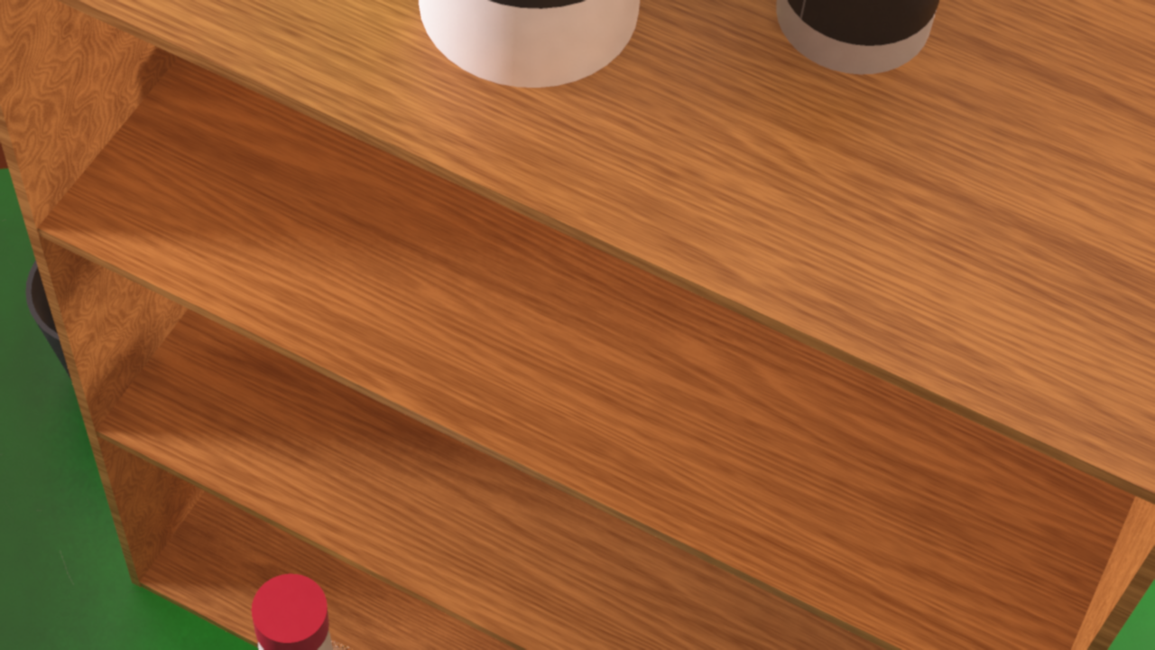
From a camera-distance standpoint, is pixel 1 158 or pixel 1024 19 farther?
pixel 1 158

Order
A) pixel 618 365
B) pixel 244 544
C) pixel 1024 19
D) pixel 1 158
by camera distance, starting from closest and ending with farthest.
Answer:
pixel 1024 19
pixel 618 365
pixel 244 544
pixel 1 158

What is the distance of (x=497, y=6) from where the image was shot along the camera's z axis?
0.663 m

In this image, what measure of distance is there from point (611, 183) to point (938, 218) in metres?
0.108

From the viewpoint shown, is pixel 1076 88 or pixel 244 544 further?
pixel 244 544

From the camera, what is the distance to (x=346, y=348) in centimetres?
83.6

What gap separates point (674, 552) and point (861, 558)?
198 millimetres

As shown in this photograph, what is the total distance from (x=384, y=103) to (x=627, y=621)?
35.9 cm

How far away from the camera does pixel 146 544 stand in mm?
1133

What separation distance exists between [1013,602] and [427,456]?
1.065 ft

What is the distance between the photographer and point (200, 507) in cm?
117.4

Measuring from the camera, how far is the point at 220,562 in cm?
115.7

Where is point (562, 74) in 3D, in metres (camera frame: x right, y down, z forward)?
(-0.005, -0.084, 0.692)

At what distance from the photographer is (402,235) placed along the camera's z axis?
0.868m

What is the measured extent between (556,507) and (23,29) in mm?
353

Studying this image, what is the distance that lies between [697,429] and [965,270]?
0.187 meters

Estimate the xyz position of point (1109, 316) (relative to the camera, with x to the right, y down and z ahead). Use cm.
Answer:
(16.9, -0.3, 65.8)

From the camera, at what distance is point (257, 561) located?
1.158 m

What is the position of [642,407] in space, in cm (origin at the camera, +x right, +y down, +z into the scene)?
(2.6, 3.3, 82.9)

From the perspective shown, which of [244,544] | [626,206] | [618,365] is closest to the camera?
[626,206]

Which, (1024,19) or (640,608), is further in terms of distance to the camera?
(640,608)

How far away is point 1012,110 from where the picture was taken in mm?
701

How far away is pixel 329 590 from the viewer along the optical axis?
1.151 meters
